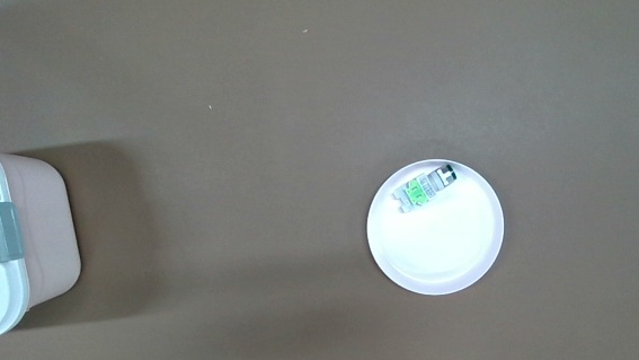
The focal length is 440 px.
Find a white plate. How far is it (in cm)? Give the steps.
Pixel: (434, 248)
Edges: (367, 226), (503, 226)
Span in pixels = 503 - 367 = 136 px
Physical span ≈ 18.4 cm
Distance from the camera = focal length * physical span / span in pixels = 440 * 18.4 / 136 = 59.5 cm
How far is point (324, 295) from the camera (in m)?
0.63
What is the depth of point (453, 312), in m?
0.62
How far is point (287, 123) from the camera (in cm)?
60.3
